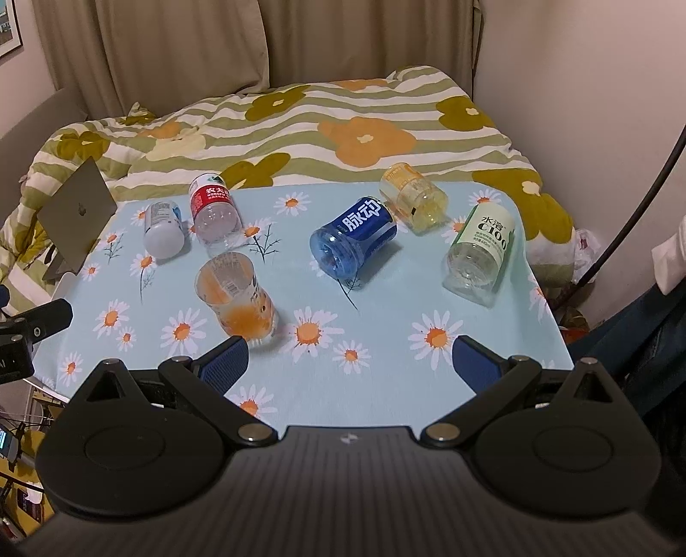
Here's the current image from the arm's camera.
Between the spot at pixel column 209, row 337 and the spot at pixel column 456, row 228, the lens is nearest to the spot at pixel column 209, row 337.
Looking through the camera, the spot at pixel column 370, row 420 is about 262 mm away.
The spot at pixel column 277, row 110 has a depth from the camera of 1080 mm.
